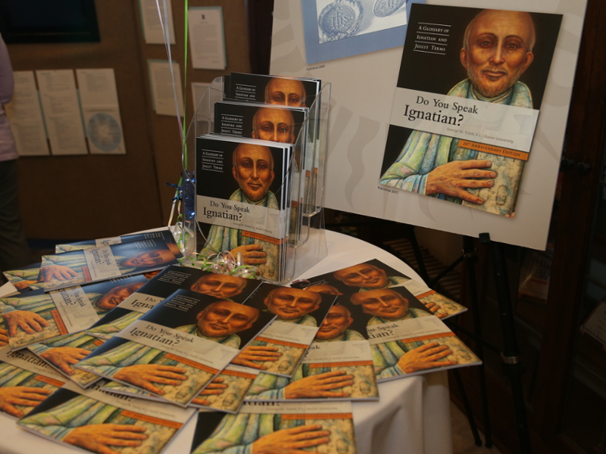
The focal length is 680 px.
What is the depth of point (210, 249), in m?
1.01
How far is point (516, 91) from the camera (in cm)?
96.0
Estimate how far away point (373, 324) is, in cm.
85.4
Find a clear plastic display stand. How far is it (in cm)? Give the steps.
Location: (293, 181)
Edges: (198, 106), (326, 254)
Apparent size = √((326 − 198)² + (254 − 106)²) = 196 px
Actual size ≈ 30.1 cm
Distance from the camera = focal length × actual size ÷ apparent size = 680 × 30.1 ÷ 196 = 104.4 cm
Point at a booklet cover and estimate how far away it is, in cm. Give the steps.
Location: (177, 346)
Edges: (77, 367), (273, 314)
Apparent size = √((273 − 77)² + (367 − 314)²) = 203 px
Actual size ≈ 24.1 cm
Distance from the camera = focal length × actual size ÷ apparent size = 680 × 24.1 ÷ 203 = 80.7 cm
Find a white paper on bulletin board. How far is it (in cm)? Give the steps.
Location: (101, 110)
Edges: (93, 69), (109, 153)
Apparent size = √((109 − 93)² + (153 − 69)²) = 86 px
Actual size ≈ 27.8 cm
Distance from the camera = focal length × actual size ÷ apparent size = 680 × 27.8 ÷ 86 = 219.8 cm
